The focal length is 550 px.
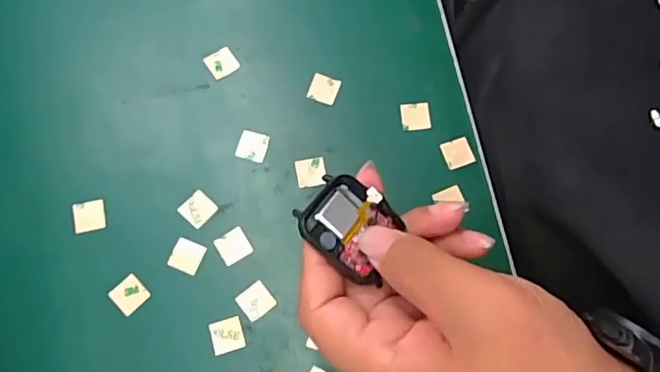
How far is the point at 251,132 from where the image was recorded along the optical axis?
0.989ft

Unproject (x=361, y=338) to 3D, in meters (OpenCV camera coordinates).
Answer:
(0.012, 0.059, 0.210)

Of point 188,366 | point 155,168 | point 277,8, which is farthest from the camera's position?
point 277,8

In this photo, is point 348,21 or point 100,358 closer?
point 100,358

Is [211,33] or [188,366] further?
[211,33]

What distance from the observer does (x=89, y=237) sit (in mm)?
285

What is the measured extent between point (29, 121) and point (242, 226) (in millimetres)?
129

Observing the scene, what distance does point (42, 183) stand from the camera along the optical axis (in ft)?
0.95

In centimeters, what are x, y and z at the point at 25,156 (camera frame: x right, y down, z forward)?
(-16.0, -1.5, 29.4)

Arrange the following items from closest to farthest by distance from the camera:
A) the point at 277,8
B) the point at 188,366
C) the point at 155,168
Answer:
1. the point at 188,366
2. the point at 155,168
3. the point at 277,8

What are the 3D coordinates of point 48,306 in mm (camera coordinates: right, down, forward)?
(-141, 61, 275)

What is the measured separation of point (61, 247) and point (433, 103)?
0.21 meters

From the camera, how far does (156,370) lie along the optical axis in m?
0.27

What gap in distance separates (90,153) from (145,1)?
94mm

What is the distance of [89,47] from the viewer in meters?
0.31

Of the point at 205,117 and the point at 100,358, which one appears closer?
the point at 100,358

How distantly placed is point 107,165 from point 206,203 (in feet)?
0.19

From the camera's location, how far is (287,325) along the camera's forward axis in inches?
10.78

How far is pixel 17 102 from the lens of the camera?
0.997 ft

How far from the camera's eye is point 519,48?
0.28 meters

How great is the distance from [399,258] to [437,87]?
13.0 cm

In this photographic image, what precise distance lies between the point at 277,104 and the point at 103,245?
0.386 ft

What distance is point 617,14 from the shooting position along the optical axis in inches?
9.48
